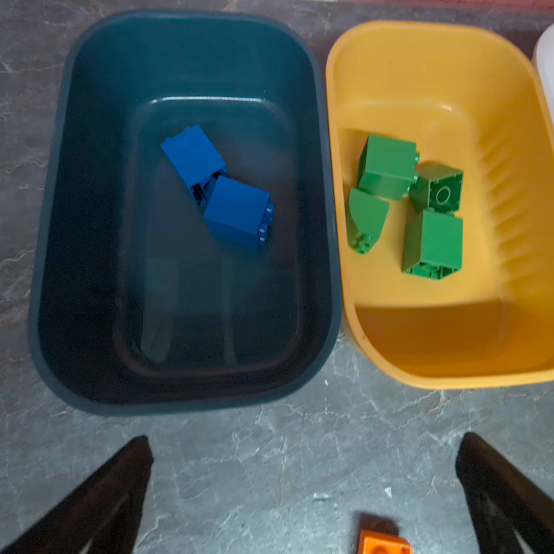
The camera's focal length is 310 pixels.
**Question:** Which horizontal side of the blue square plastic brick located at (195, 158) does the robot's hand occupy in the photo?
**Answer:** right

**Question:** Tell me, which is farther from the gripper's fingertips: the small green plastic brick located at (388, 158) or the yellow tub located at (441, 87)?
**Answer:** the yellow tub

